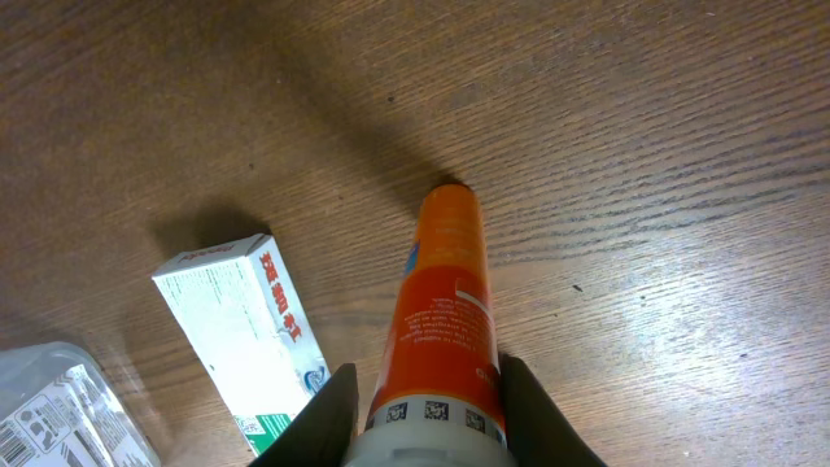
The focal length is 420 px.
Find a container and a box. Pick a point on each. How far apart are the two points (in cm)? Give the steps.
Container: pixel (68, 427), depth: about 22.4 cm
Box: pixel (226, 287), depth: about 18.7 cm
Offset in the image plane: about 13.0 cm
Depth offset = 22.4 - 18.7 = 3.7 cm
Total distance = sqrt(offset in the image plane^2 + depth offset^2) = sqrt(13.0^2 + 3.7^2) = 13.5 cm
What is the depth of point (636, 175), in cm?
17.9
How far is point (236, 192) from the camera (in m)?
0.20
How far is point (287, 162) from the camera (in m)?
0.20
